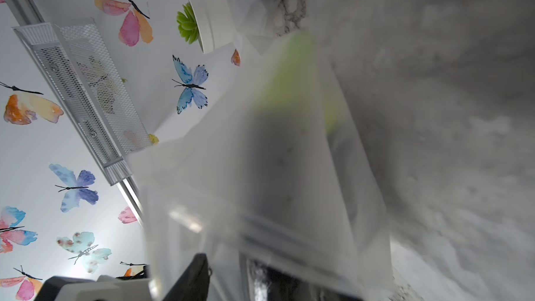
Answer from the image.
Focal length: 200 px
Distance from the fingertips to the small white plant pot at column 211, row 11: 0.394 m.
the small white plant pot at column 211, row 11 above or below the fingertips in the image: Above.
